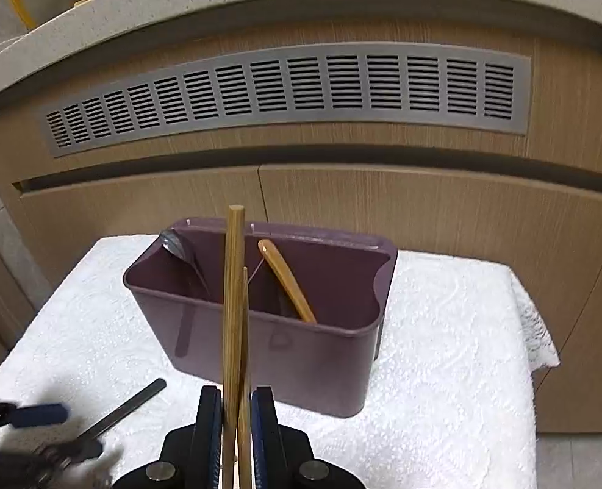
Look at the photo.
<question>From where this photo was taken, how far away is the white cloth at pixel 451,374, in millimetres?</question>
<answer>287 millimetres.</answer>
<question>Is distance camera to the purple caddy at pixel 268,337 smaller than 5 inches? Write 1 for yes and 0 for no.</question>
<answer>0</answer>
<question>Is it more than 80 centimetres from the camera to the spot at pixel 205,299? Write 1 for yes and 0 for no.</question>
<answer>0</answer>
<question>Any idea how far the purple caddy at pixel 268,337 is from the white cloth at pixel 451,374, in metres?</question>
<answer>0.168 metres.</answer>
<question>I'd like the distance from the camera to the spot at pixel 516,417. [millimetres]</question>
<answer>244 millimetres.</answer>
